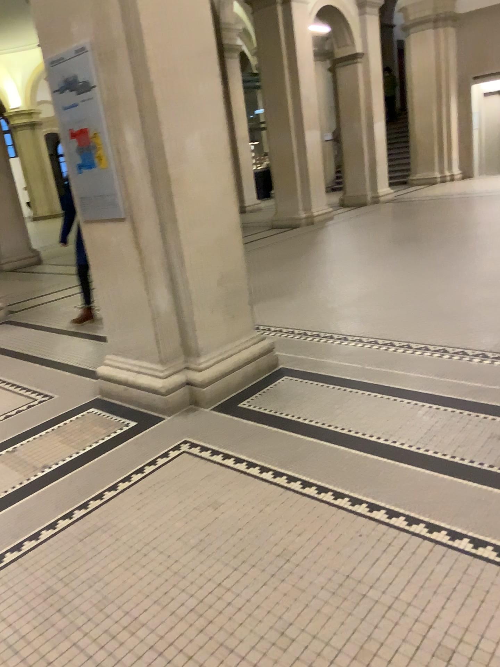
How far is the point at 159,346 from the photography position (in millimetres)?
3373

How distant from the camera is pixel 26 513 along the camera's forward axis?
2477 millimetres

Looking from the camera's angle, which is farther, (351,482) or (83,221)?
(83,221)

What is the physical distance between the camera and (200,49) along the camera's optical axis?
3.13 m

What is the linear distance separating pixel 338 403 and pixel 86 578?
1.64m

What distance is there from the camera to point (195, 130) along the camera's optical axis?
318 cm

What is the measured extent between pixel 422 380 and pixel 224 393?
3.94 feet

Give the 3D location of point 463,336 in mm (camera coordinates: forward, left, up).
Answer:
(3850, -1502, -69)

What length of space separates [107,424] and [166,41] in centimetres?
218

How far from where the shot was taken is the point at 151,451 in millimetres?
2898

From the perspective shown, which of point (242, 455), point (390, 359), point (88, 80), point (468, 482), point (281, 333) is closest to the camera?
point (468, 482)

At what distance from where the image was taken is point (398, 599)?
1736 mm

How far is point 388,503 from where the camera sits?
221 centimetres

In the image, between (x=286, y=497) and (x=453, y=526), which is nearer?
(x=453, y=526)

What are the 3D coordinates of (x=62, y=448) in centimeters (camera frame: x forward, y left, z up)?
(308, 104, -68)

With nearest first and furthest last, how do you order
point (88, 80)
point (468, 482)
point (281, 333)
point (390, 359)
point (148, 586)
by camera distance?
point (148, 586) < point (468, 482) < point (88, 80) < point (390, 359) < point (281, 333)

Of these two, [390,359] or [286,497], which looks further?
[390,359]

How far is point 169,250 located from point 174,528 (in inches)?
62.7

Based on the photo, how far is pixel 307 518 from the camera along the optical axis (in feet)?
7.17

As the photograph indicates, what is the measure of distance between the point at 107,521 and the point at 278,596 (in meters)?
0.89

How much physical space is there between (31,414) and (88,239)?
3.99 ft

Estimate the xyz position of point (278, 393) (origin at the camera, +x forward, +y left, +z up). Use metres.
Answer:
(3.37, -0.18, -0.41)

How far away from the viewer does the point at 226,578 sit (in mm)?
1929
